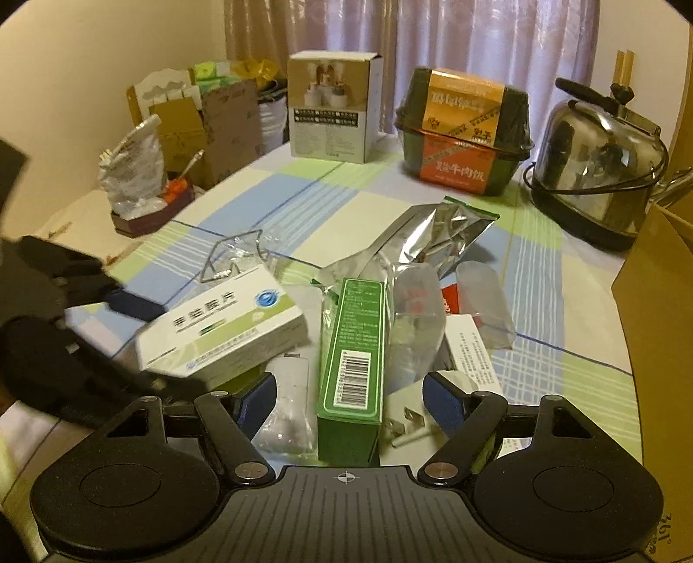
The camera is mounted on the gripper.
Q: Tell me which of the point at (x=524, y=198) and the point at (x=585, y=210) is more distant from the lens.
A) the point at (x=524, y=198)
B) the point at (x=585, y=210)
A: A
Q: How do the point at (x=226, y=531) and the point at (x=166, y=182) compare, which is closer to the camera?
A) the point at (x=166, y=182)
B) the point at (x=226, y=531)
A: B
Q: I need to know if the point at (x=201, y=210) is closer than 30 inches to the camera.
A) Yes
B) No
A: A
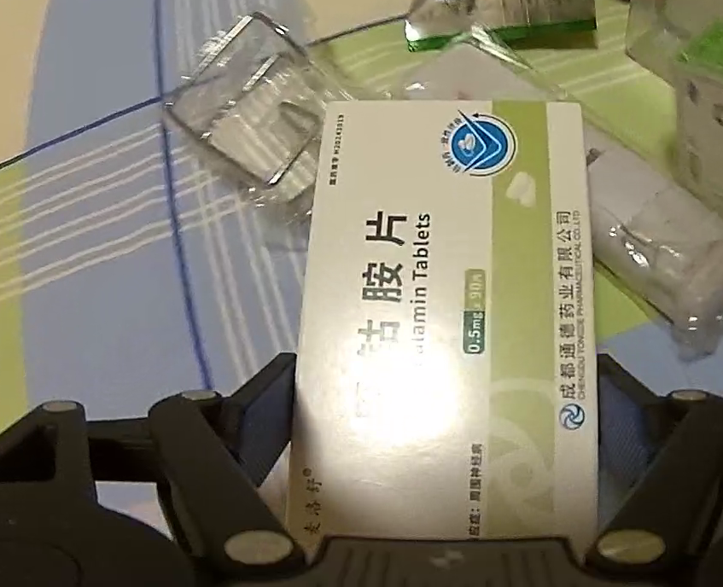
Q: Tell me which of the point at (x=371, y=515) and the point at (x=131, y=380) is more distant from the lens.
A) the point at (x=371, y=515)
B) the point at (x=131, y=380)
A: B
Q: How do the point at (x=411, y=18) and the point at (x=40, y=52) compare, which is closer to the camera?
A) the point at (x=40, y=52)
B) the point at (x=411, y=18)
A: B
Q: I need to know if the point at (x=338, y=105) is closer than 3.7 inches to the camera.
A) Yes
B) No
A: B
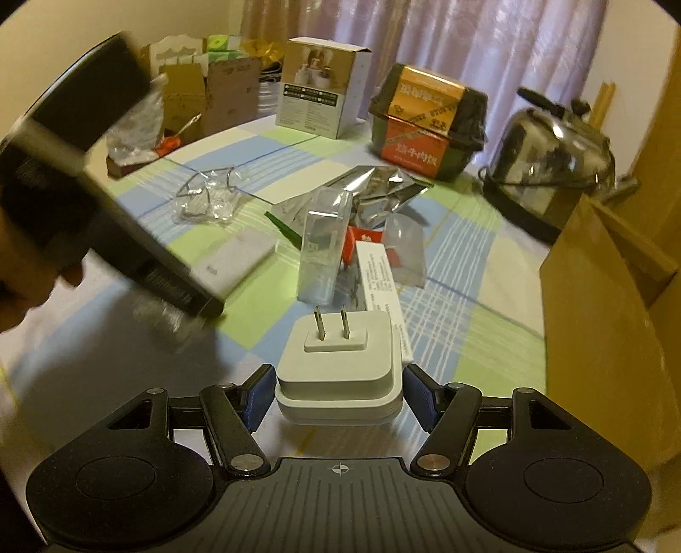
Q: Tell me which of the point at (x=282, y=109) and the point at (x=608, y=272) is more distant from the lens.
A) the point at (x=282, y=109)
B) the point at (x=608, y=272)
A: A
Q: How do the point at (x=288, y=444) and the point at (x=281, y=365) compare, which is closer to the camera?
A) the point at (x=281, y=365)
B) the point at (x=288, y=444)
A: A
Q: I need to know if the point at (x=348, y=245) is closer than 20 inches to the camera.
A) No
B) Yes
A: B
